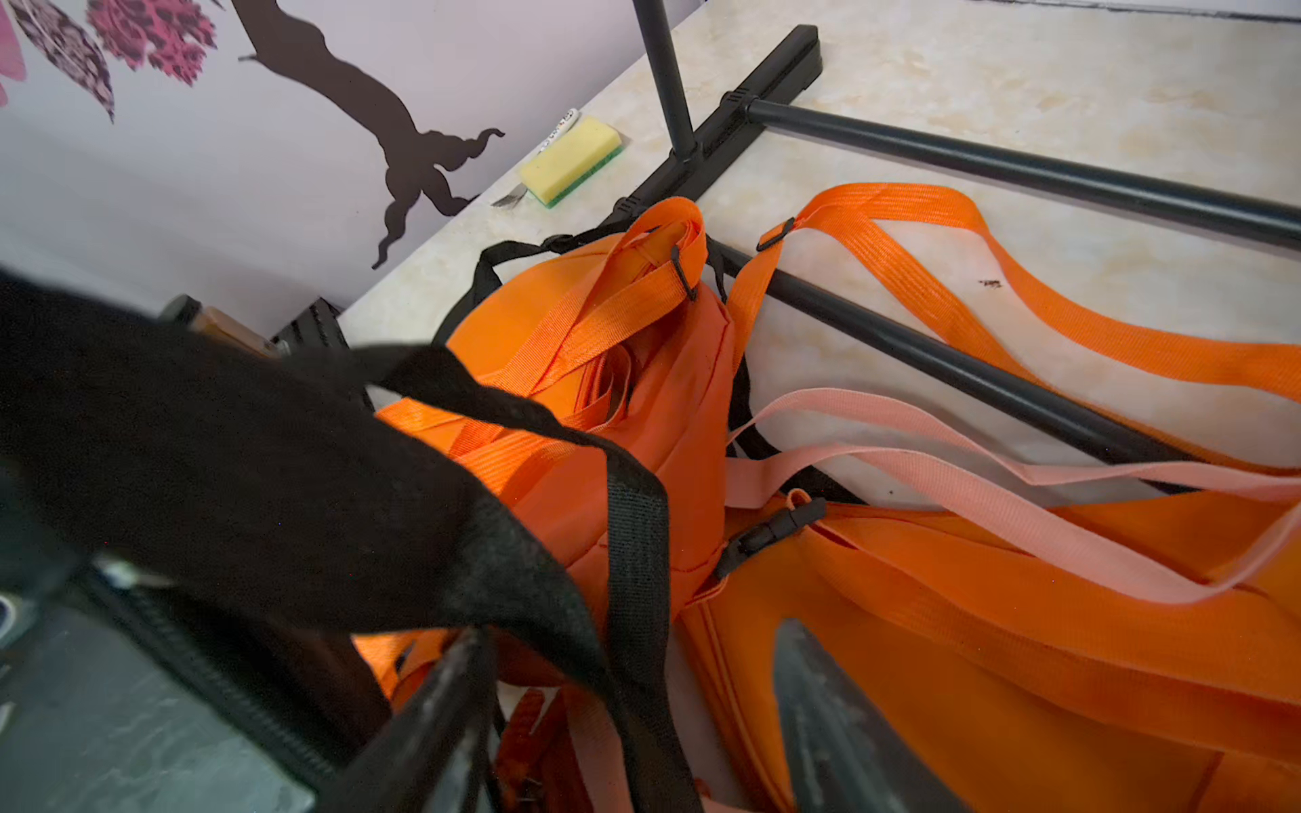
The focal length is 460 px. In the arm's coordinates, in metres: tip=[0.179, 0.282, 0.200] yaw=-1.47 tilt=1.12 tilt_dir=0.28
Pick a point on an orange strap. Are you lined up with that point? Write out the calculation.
Orange strap: pixel (923, 297)
Where the gripper would land if it went straight down: (756, 708)
Gap right in the picture ~ 0.147 m
Gap up in the picture ~ 0.219 m
Picture right, in the arm's axes = (cos(yaw), sin(yaw)) = (cos(-1.47), sin(-1.47)) = (0.101, -0.995)
Picture up, in the arm's axes = (-sin(yaw), cos(yaw)) = (0.995, 0.101)
Move = gap right * picture right + gap up * picture up = 0.147 * (0.101, -0.995) + 0.219 * (0.995, 0.101) = (0.233, -0.124) m
New position = tip + move = (0.179, 0.282) + (0.233, -0.124) = (0.412, 0.158) m
Length of the move = sqrt(0.233**2 + (-0.124)**2) = 0.264 m
Lined up (within 0.02 m)? 0.264 >= 0.02, so no
